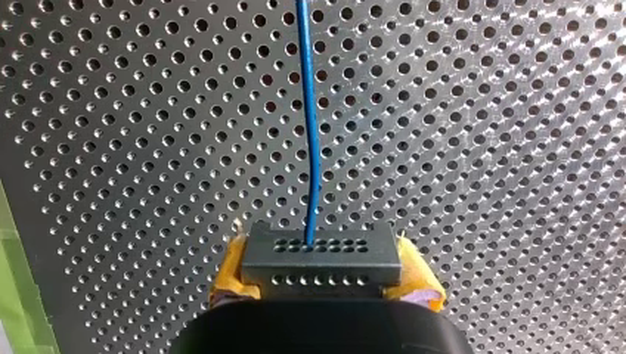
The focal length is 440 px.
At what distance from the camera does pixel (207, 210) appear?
About 36.9 centimeters
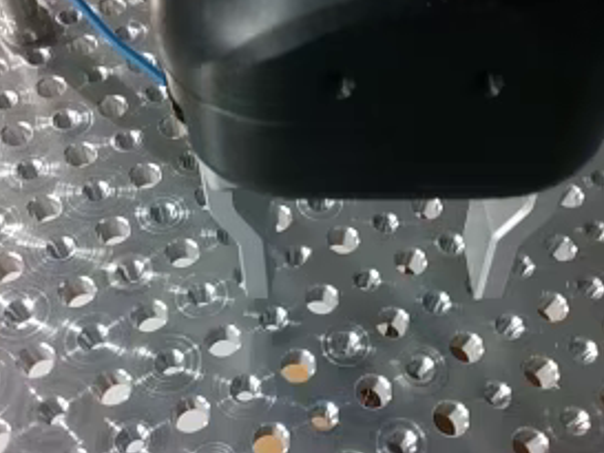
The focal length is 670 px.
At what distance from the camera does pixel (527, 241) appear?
About 19.4 centimeters
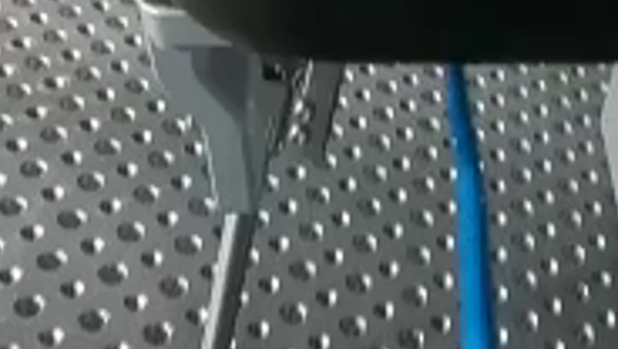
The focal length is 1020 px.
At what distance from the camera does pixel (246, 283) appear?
About 34.4 centimeters
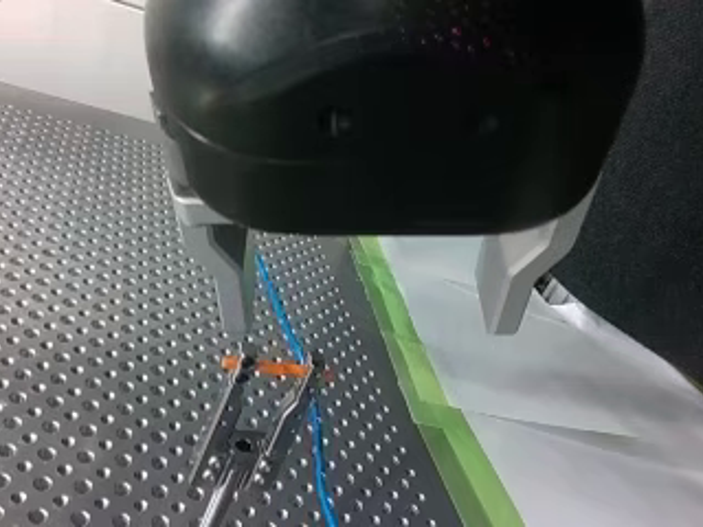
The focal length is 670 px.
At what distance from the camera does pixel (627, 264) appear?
About 83.2 centimeters
